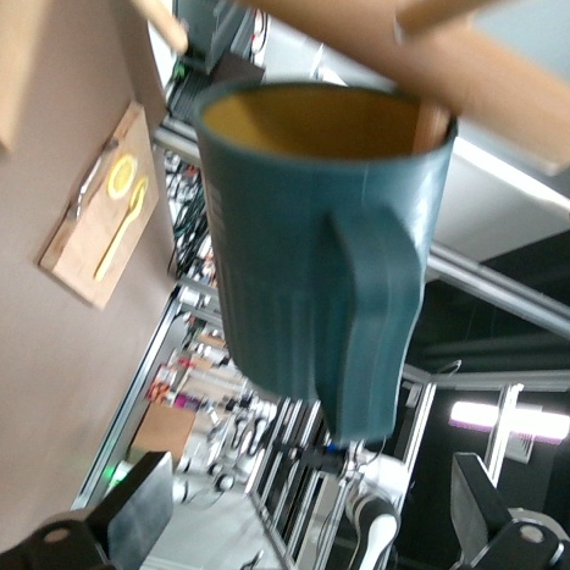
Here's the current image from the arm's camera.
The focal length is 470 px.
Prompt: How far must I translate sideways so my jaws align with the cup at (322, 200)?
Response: Right 4 mm

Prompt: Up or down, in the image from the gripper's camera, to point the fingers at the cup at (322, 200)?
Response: Up

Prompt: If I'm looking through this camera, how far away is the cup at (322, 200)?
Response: Roughly 136 mm

